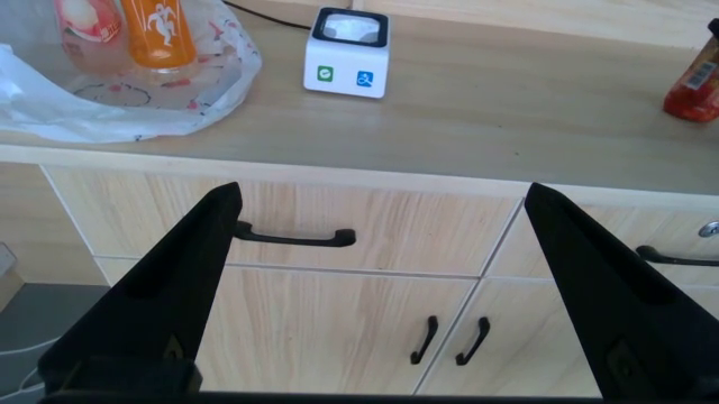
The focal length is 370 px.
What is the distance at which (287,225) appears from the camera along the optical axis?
37.5 cm

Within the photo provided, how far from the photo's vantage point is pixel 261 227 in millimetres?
377

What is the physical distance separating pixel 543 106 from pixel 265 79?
13.91 inches

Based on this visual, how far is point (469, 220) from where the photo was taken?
14.98 inches

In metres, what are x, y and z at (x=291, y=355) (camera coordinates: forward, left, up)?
(0.573, 0.117, -0.224)

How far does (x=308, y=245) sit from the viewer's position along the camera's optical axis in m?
0.373

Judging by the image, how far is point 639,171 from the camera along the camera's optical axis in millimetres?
395

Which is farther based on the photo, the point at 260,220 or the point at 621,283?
the point at 260,220

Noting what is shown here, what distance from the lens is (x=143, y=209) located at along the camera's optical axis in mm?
360

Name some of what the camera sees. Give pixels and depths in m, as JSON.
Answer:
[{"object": "scanner", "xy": [349, 51], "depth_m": 0.402}]

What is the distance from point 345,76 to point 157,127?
0.666 ft

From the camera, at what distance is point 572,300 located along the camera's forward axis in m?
0.103

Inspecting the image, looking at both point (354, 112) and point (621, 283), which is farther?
point (354, 112)

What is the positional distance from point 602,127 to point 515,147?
154 mm

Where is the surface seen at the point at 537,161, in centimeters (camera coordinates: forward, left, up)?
(38.4, -17.6, 5.2)

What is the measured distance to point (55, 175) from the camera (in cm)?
33.3

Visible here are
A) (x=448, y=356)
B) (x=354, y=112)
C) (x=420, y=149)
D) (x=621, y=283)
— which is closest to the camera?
(x=621, y=283)

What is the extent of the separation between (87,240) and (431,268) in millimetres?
384
